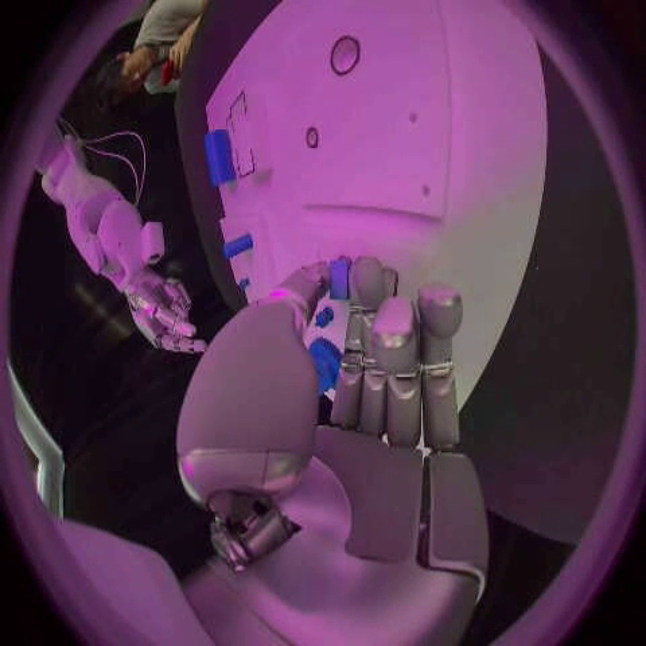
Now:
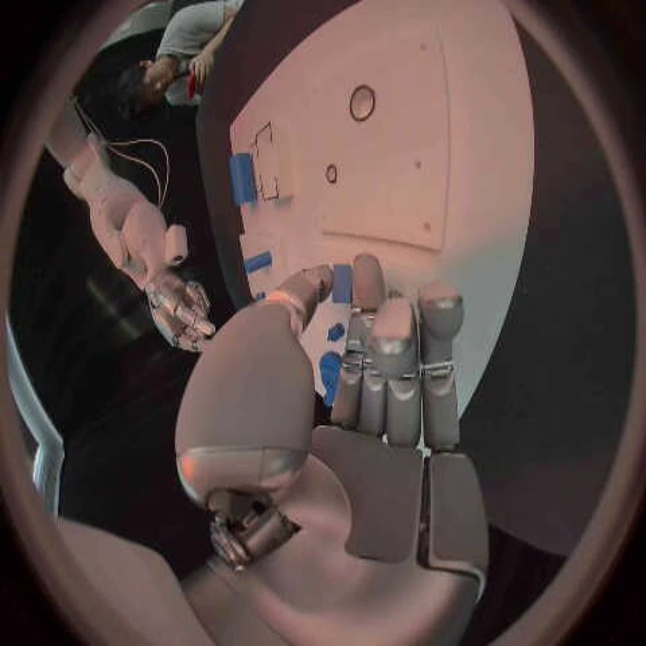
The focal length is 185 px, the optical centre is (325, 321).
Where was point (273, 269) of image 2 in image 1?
[255, 253]
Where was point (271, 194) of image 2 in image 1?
[247, 169]
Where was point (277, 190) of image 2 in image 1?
[254, 163]
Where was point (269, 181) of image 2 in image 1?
[245, 155]
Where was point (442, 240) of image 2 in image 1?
[443, 205]
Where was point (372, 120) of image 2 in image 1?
[356, 72]
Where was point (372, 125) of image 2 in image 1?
[357, 79]
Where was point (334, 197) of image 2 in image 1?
[316, 164]
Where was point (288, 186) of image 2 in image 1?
[266, 158]
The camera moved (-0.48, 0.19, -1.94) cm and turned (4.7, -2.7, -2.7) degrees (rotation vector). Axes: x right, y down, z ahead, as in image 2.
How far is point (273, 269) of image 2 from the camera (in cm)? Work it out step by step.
In image 1: (255, 253)
Lens distortion: too large to triangulate
Depth: about 26.5 cm
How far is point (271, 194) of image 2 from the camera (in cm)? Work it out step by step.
In image 1: (247, 169)
Lens distortion: too large to triangulate
Depth: about 19.2 cm
